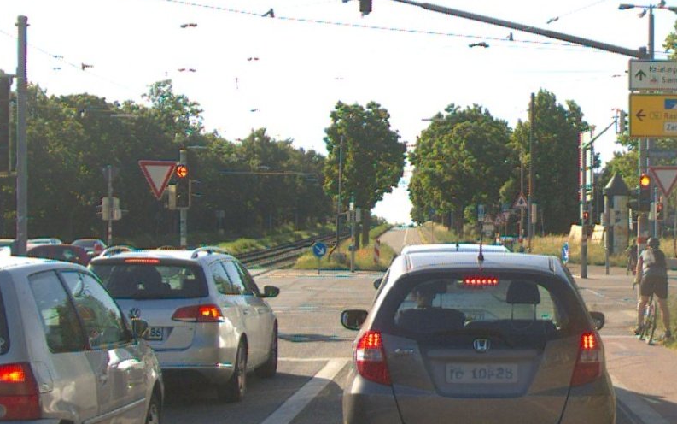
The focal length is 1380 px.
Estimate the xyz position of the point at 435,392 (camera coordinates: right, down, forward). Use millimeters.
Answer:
(563, 997, 7959)

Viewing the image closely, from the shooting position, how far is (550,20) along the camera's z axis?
25.8 metres

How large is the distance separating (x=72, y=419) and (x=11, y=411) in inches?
18.1

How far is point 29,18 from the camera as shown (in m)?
17.0

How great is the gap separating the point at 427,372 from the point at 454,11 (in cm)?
2279

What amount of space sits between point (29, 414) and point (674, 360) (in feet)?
43.5

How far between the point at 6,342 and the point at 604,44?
85.6 ft

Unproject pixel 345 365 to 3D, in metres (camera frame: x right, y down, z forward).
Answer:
(0.10, 1.90, 18.01)

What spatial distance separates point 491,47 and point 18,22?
1395cm

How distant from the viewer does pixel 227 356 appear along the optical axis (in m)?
13.6

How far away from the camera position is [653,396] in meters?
14.6

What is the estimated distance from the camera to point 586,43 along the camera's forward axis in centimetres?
3146

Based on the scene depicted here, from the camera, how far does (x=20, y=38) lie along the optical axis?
1687 centimetres

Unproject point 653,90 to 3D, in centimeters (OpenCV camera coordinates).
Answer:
(737, -274, 3184)

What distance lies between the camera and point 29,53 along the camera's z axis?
1701 cm

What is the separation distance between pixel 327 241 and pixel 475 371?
50524 mm

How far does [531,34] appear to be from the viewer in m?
30.7

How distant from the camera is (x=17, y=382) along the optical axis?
754 cm
